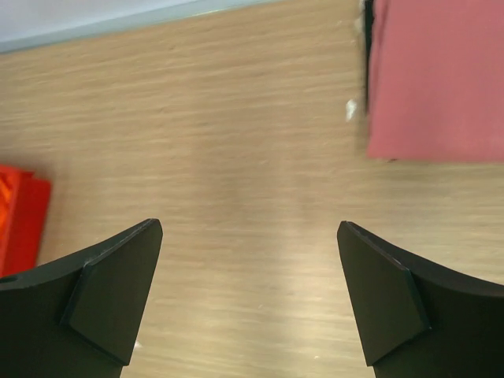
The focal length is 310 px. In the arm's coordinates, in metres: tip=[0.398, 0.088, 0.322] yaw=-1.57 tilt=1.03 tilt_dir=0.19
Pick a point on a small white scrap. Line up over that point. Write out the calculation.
Small white scrap: at (352, 104)
Spot straight below the gripper: (316, 227)
Error right in the image ≈ 0.055 m
Error up in the image ≈ 0.174 m
Image right, in the arm's axes = (cos(yaw), sin(yaw)) = (cos(-1.57), sin(-1.57)) = (0.001, -1.000)
Image up, in the arm's axes = (-sin(yaw), cos(yaw)) = (1.000, 0.001)
Move = error right × image right + error up × image up = 0.055 × (0.001, -1.000) + 0.174 × (1.000, 0.001) = (0.174, -0.055) m
Goal = tip + move = (0.398, 0.088) + (0.174, -0.055) = (0.572, 0.033) m
Distance to move = √(0.174² + (-0.055)²) = 0.182 m
Already lined up (within 0.02 m)? 0.182 ≥ 0.02, so no
